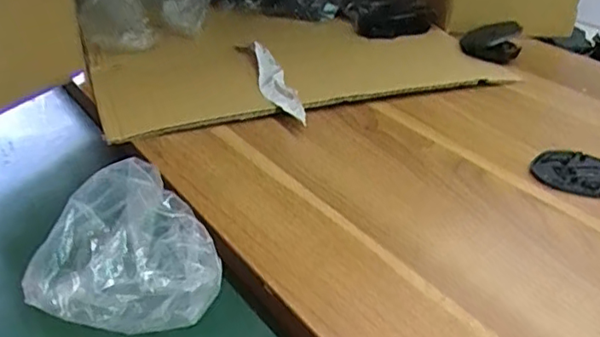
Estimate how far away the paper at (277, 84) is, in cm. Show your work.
Edges: (253, 42), (305, 126)
Actual span ≈ 11.1 cm
Span in pixels = √((305 - 253)² + (126 - 42)²) = 99 px
Focal length ≈ 590 px
Distance from the camera = focal length · actual span / span in pixels = 590 · 11.1 / 99 = 66.2 cm
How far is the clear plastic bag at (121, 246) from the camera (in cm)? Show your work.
Edges: (21, 280), (222, 280)
Actual span ≈ 14.1 cm
Span in pixels = 222 - 21 = 201 px
Distance from the camera = focal length · actual span / span in pixels = 590 · 14.1 / 201 = 41.4 cm
